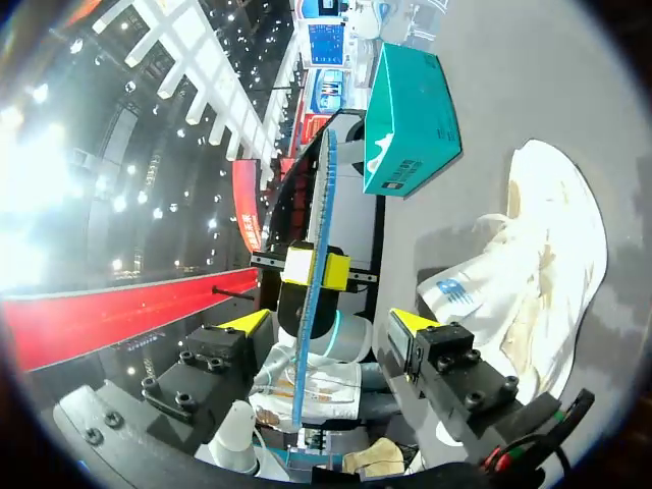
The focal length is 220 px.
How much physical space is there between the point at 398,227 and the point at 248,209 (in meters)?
6.292

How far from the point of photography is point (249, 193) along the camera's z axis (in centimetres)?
633.5

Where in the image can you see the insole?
(320,234)

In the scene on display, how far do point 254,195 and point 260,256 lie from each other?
21.776 feet

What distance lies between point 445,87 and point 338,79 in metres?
7.511

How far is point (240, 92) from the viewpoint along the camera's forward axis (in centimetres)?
579.1

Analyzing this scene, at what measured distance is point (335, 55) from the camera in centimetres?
536.0

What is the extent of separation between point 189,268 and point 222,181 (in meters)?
2.875

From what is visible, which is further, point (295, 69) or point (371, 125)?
point (295, 69)

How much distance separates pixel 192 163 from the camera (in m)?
4.854

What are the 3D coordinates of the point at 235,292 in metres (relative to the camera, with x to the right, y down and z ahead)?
(-3.140, 1.943, 6.527)

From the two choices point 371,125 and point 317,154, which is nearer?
point 371,125

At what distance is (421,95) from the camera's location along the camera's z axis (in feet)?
1.103

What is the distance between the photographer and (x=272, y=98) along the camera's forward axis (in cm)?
663.5

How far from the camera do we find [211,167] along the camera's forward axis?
18.423 feet

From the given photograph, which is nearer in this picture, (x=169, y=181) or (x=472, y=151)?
(x=472, y=151)

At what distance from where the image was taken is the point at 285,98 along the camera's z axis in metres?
6.898

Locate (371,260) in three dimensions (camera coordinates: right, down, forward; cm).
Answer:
(49.8, 31.3, 258.0)
